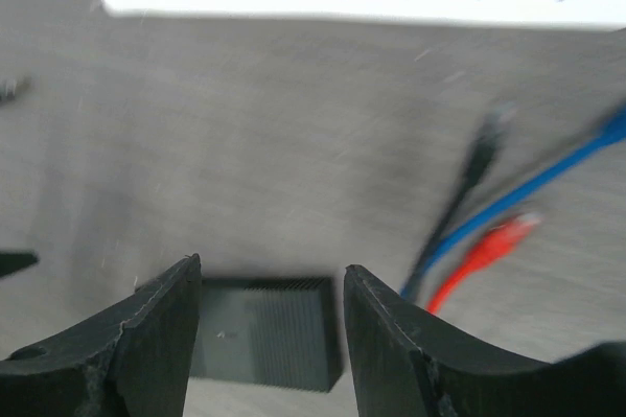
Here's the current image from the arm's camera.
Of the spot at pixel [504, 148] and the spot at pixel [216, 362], the spot at pixel [216, 362] is higher.
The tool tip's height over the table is 13.8 centimetres.
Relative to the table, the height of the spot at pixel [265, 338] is 2.7 centimetres.
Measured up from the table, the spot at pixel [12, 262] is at 6.2 centimetres.
